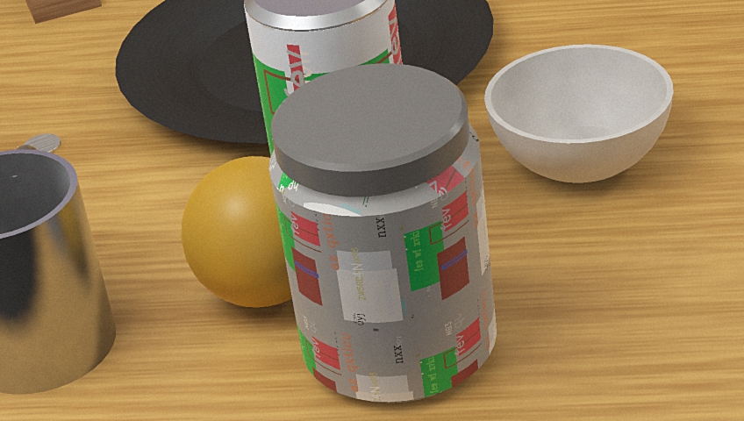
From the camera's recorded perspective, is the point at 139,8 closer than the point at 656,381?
No

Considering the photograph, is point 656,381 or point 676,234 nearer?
point 656,381

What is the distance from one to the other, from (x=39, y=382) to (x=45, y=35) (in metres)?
0.327

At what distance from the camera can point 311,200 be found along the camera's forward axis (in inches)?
25.56

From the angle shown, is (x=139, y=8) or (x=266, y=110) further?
(x=139, y=8)

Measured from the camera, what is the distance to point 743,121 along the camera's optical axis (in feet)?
2.768

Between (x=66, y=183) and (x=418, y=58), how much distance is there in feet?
0.824

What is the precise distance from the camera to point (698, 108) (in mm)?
858

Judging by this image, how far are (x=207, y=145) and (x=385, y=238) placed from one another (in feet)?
0.840

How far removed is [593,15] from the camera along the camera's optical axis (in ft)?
3.108

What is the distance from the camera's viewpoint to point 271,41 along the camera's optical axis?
737 millimetres

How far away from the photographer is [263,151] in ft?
2.859

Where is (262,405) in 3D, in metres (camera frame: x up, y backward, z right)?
(-0.081, -0.710, -0.045)

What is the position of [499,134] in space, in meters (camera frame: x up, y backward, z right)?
(0.036, -0.802, 0.060)

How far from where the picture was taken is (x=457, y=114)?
65.4 cm

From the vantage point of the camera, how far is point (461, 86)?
35.48 inches

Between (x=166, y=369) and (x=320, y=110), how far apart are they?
14.5 centimetres
